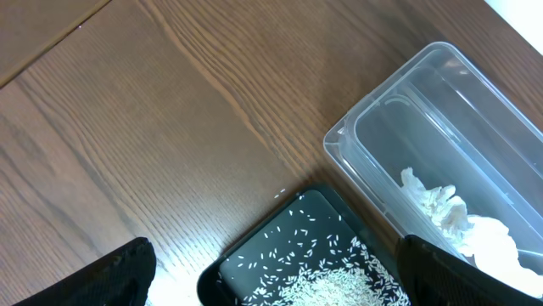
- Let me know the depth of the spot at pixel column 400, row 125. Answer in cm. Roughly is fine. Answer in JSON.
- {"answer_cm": 36}
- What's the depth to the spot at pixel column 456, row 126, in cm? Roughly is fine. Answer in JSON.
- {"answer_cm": 36}
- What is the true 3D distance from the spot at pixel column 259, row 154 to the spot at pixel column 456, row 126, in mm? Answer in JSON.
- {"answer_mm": 258}
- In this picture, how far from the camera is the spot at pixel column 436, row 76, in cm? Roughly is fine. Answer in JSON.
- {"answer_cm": 36}
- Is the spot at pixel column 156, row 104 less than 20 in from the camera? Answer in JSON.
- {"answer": true}
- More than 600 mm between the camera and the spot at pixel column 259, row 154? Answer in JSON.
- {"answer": false}
